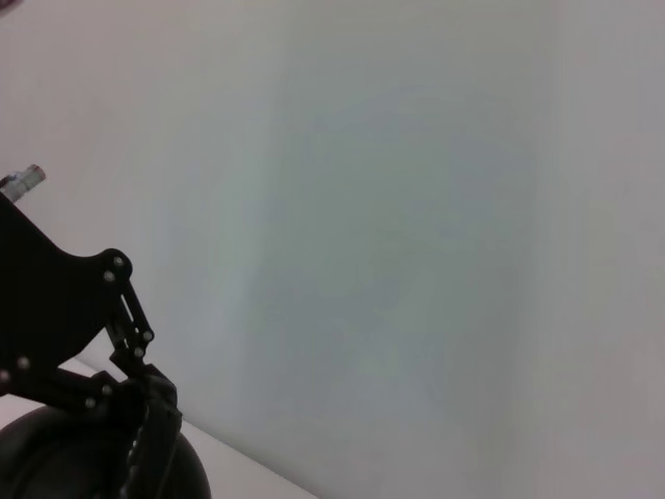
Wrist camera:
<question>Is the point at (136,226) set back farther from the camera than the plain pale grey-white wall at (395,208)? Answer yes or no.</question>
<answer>Yes</answer>
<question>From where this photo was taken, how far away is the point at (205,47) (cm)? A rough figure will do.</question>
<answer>62 cm</answer>
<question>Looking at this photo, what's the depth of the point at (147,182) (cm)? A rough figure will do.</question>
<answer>69 cm</answer>
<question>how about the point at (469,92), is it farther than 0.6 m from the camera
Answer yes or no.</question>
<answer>No</answer>
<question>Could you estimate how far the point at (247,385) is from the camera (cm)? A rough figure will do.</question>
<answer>60 cm</answer>
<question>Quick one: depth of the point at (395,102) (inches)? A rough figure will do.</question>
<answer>19 in</answer>
